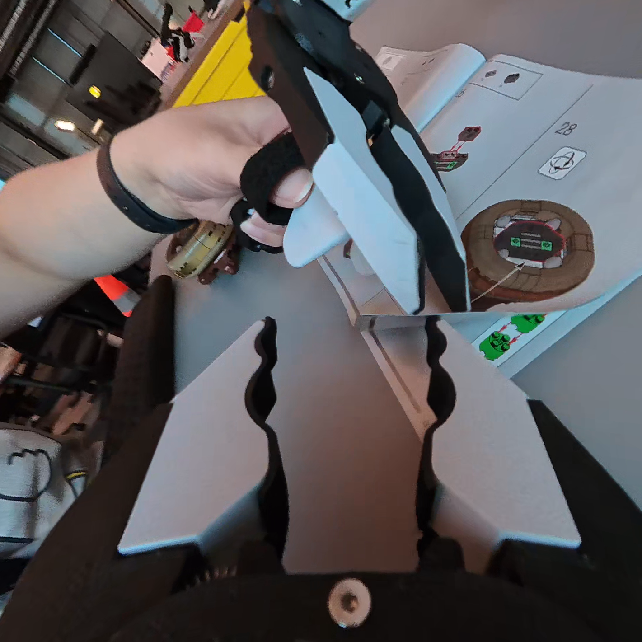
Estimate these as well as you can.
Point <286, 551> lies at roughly 7.0 inches from the camera.
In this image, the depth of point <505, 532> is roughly 2.2 inches.
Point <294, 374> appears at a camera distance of 9.6 inches.
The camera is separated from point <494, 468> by 2.7 inches.
